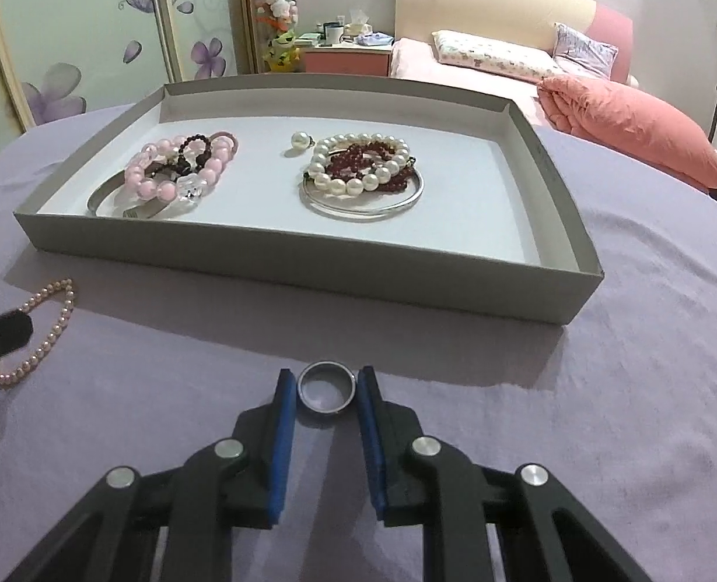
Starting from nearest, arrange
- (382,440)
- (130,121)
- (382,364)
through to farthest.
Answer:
1. (382,440)
2. (382,364)
3. (130,121)

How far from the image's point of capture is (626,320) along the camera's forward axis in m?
0.153

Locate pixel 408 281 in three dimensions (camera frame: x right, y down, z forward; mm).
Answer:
(19, -4, 140)

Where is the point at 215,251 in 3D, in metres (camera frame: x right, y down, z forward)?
(-0.061, -0.017, 0.144)

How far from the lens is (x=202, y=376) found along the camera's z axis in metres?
0.128

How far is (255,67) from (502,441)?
2.363 m

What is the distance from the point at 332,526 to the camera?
0.317 ft

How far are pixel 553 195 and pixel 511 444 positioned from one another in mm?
136

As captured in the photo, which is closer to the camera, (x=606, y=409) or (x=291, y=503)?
(x=291, y=503)

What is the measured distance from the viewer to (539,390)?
12.9 centimetres

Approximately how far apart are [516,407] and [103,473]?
0.161 meters

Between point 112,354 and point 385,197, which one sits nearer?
point 112,354

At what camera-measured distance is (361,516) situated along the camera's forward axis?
0.326ft

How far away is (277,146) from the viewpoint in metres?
0.240

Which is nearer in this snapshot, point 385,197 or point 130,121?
point 385,197

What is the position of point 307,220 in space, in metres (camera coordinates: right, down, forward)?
(-0.027, -0.037, 0.186)

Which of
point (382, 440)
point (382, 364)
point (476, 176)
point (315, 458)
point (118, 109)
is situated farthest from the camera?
point (118, 109)

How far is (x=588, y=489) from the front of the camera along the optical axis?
0.332 ft

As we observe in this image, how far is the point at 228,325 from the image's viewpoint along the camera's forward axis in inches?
5.65

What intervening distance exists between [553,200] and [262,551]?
8.33 inches

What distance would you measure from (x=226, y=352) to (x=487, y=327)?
110mm

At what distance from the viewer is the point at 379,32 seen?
1673 millimetres

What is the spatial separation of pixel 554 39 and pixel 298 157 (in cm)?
215.3
